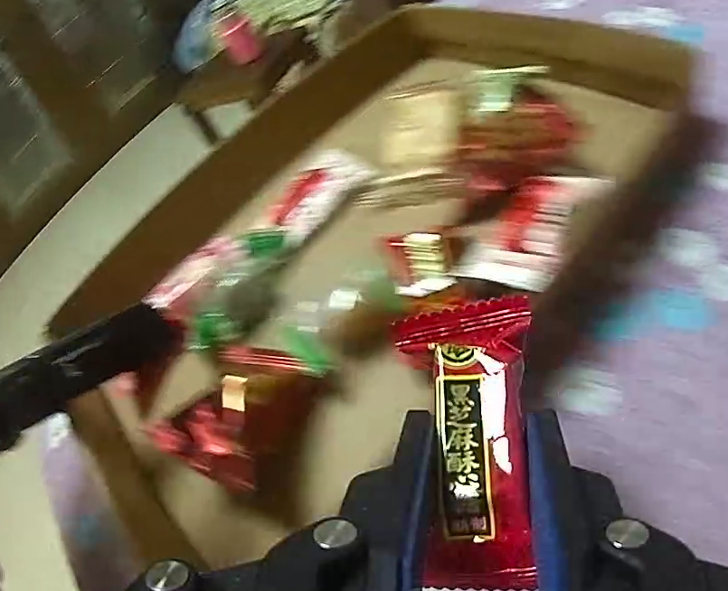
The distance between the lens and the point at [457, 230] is 9.3 in.
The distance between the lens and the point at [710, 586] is 2.3 in.
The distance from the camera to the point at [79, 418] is 8.5 in.
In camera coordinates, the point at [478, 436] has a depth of 4.4 in.
